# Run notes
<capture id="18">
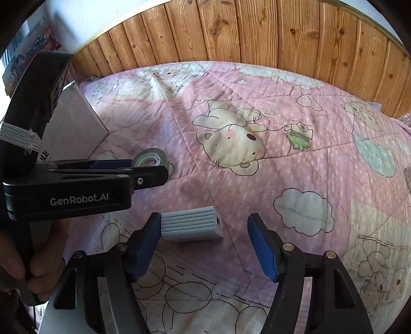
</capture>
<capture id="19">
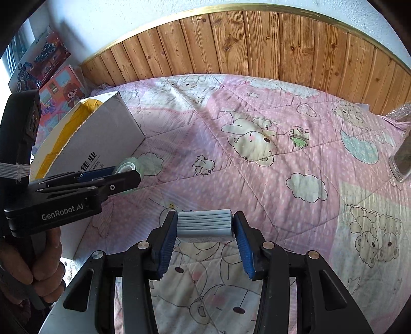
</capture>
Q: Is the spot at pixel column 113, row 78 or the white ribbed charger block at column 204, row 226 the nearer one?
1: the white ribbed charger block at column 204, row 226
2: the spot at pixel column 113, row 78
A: 1
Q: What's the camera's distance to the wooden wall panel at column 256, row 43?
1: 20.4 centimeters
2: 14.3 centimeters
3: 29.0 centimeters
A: 3
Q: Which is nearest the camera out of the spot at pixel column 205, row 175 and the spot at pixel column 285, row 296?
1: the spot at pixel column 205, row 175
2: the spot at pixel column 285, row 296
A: 2
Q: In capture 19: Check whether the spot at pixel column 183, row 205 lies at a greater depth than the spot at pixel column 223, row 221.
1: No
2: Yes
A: 2
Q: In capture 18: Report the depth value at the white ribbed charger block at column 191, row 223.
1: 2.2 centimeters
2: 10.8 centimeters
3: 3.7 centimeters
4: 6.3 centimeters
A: 2
